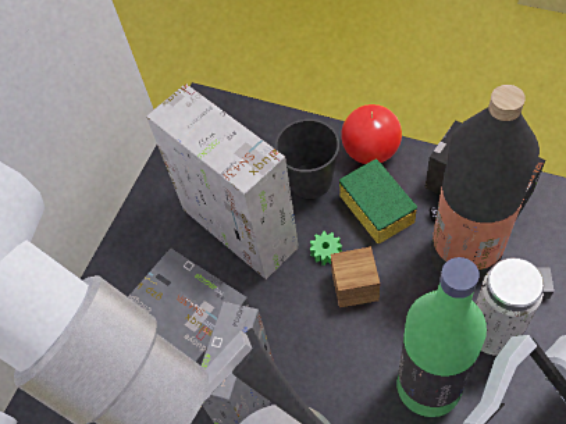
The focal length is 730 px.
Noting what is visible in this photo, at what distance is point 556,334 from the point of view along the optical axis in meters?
0.88

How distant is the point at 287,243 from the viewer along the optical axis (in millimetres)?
936

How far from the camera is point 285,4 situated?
253.3 cm

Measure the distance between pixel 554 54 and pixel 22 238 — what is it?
222.4 cm

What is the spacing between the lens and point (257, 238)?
86.2 centimetres

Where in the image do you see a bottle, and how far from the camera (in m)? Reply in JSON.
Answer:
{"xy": [441, 342], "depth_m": 0.671}

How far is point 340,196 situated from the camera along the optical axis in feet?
3.31

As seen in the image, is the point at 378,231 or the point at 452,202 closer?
the point at 452,202

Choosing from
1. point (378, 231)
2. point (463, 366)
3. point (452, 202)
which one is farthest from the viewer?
point (378, 231)

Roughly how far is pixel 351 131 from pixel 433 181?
0.420ft

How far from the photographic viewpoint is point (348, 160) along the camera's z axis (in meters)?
1.04

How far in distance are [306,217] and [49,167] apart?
1.218 ft

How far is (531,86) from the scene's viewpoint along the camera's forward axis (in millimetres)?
2257

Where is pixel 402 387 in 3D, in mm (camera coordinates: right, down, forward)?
(135, 198, 821)

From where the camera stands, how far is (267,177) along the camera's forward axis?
2.596 ft

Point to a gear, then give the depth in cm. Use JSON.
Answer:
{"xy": [321, 245], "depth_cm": 95.6}

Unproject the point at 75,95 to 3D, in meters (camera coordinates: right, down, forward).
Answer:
(-0.296, -0.167, 1.043)

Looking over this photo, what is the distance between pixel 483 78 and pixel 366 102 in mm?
368
